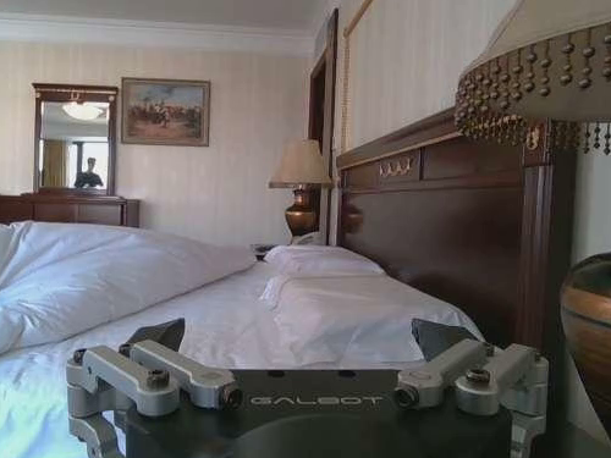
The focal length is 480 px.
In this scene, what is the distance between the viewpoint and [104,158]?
420.5 centimetres

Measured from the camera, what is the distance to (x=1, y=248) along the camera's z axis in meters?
1.115

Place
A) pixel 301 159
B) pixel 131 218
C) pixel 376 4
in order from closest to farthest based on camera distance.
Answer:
pixel 376 4
pixel 301 159
pixel 131 218

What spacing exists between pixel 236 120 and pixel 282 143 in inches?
18.85

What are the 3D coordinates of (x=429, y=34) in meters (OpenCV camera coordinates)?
(0.425, -0.671, 1.658)

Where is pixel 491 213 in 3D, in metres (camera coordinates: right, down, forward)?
(0.430, -0.037, 1.137)

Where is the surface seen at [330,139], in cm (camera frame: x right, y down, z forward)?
(16.7, -61.7, 331.4)

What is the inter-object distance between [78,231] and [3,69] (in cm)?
374.3

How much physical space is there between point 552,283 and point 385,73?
147.3 cm

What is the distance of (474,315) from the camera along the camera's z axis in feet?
3.971

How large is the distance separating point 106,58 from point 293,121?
1.790 meters

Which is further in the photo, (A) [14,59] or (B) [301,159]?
(A) [14,59]

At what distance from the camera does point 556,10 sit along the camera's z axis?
328 mm

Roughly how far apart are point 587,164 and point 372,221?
1.259 m

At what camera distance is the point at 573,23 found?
1.014ft

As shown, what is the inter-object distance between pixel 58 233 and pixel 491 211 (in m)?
1.111

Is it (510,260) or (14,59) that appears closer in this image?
(510,260)

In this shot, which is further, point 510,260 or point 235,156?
point 235,156

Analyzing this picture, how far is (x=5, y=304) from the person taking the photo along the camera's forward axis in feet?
3.406

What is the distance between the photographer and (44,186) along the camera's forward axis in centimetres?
414.7

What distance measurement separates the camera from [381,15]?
223.2cm

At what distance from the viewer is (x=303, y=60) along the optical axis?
442.4cm

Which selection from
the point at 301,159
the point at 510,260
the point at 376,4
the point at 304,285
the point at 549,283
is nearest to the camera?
the point at 549,283
